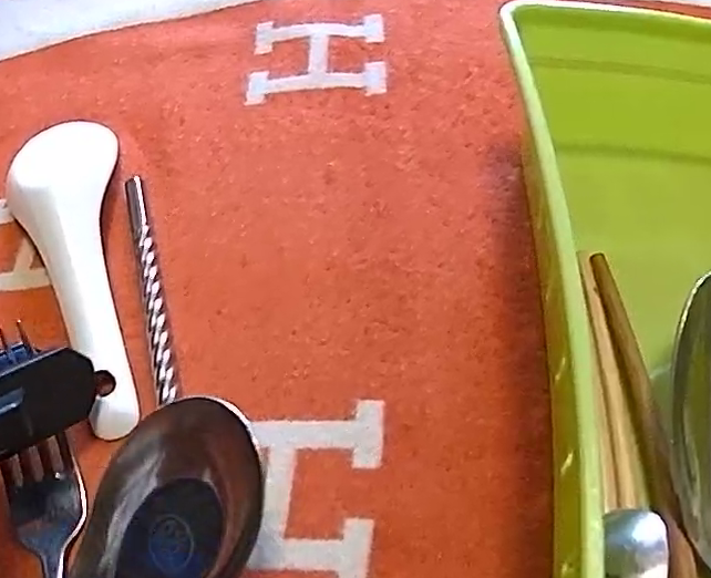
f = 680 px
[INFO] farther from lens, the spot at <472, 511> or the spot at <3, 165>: The spot at <3, 165>
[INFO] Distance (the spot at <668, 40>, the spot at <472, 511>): 13 centimetres
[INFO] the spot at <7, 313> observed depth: 18 centimetres
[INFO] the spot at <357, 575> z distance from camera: 14 centimetres
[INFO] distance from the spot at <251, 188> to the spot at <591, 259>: 10 centimetres
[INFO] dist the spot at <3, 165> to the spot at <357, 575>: 18 centimetres
